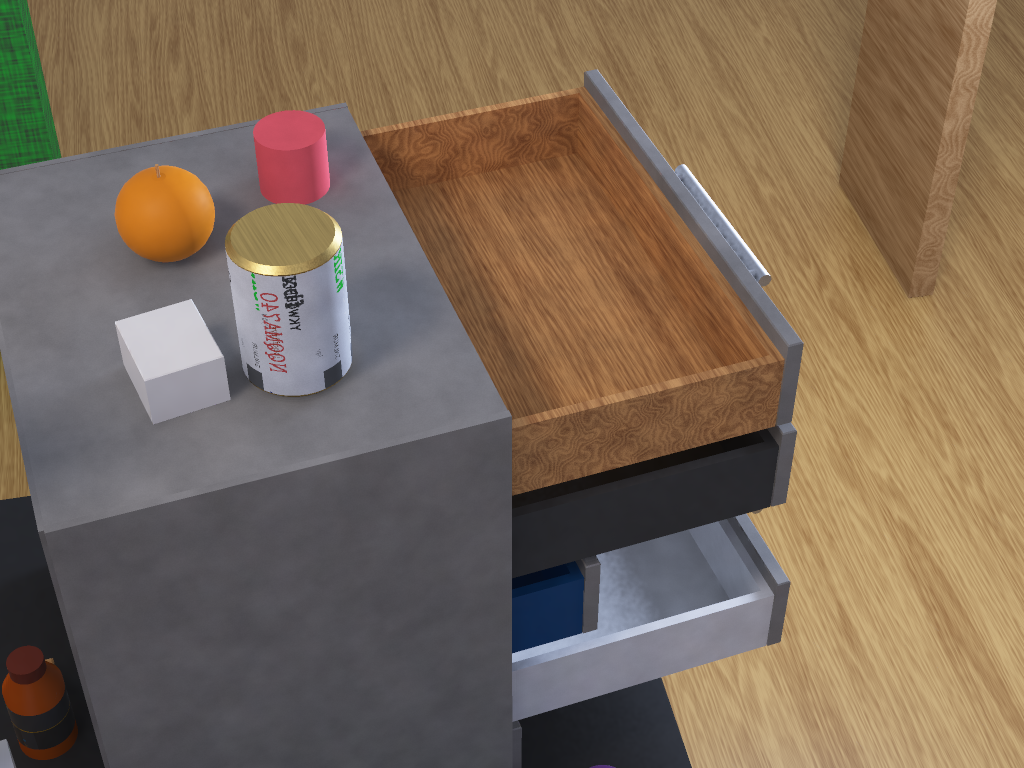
The cylinder at pixel (292,157) sits 123 centimetres from the camera.
Seen from the camera, the can at pixel (290,298) lies at a depth of 104 centimetres.
From where the picture was taken, the spot at (196,302) is about 118 centimetres away.
The bottle at pixel (38,704) has a depth from the camera of 137 centimetres.
The camera's distance to the spot at (606,608) comes out to 141 centimetres.
